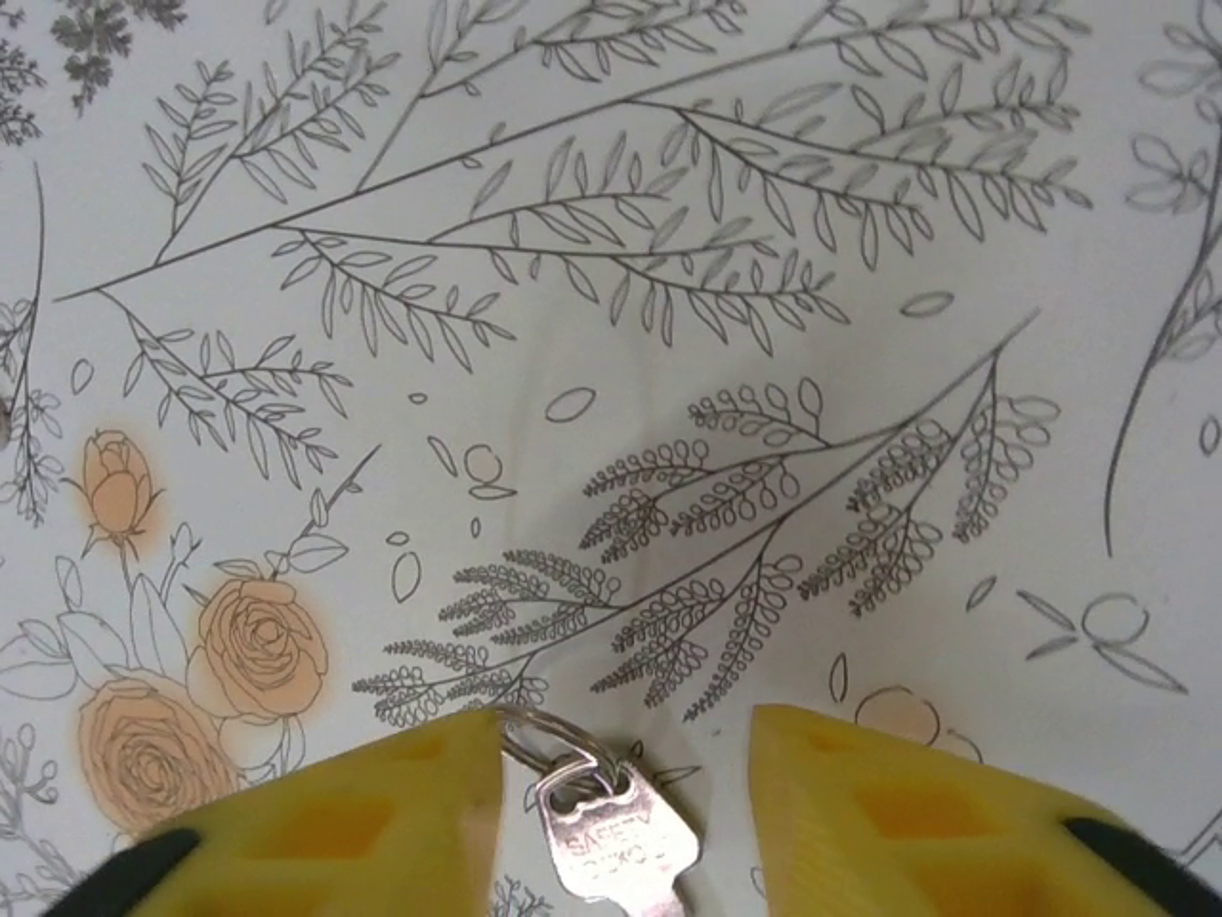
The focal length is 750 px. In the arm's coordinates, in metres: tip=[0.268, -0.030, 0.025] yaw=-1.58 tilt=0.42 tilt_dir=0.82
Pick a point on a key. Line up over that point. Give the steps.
Key: at (615, 845)
Where the gripper would land: (658, 687)
Error right in the picture ~ -0.007 m
Error up in the picture ~ -0.026 m
Picture right, in the arm's axes = (cos(yaw), sin(yaw)) = (cos(-1.58), sin(-1.58)) = (-0.009, -1.000)
Picture up, in the arm's axes = (-sin(yaw), cos(yaw)) = (1.000, -0.009)
Move = error right * picture right + error up * picture up = -0.007 * (-0.009, -1.000) + (-0.026) * (1.000, -0.009) = (-0.026, 0.007) m
Target = tip + move = (0.268, -0.030) + (-0.026, 0.007) = (0.242, -0.023) m
Length of the move = sqrt((-0.026)**2 + 0.007**2) = 0.027 m
Lined up to begin with (within 0.02 m)? 0.027 >= 0.02, so no
